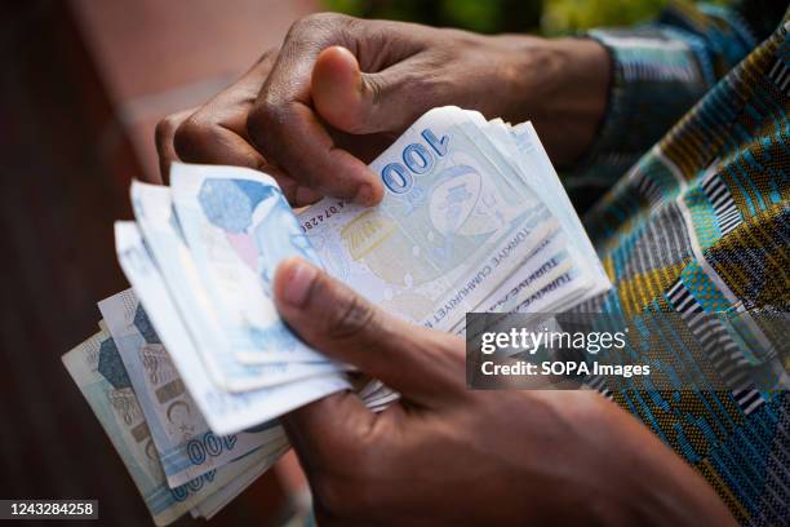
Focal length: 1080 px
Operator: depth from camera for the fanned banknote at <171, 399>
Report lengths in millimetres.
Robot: 359mm
